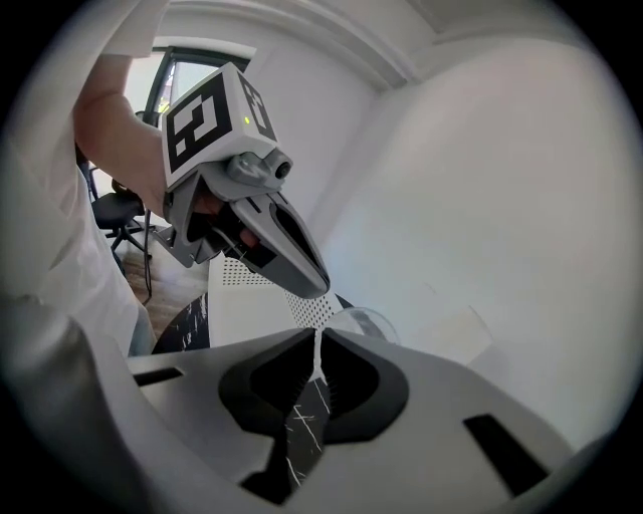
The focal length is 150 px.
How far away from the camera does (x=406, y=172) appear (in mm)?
663

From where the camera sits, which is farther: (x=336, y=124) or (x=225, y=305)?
(x=336, y=124)

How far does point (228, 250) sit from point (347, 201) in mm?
1027

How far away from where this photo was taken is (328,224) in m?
1.203

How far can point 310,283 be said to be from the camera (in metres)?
0.114

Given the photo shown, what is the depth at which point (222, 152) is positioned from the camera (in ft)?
0.222

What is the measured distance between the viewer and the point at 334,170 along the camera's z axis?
1330mm

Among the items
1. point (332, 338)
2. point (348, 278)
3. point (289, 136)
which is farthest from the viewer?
point (289, 136)

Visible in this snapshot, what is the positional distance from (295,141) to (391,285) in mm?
1282

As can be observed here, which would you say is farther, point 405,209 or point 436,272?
point 405,209

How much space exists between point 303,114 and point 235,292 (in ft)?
4.409

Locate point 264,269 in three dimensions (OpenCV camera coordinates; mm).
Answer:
(-42, 10, 105)

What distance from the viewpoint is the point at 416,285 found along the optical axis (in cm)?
54.1

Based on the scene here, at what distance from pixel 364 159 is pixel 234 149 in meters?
1.151

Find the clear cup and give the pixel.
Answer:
[361,322]

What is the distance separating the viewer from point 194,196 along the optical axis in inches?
2.95

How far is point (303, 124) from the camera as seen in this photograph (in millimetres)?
1004

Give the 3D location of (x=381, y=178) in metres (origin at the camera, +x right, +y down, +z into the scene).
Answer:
(0.341, -0.455, 0.807)
